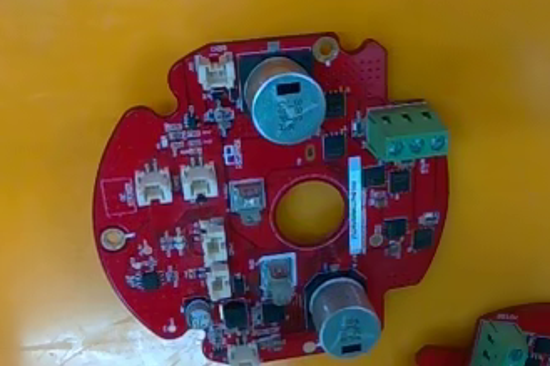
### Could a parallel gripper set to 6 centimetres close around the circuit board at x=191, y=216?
No.

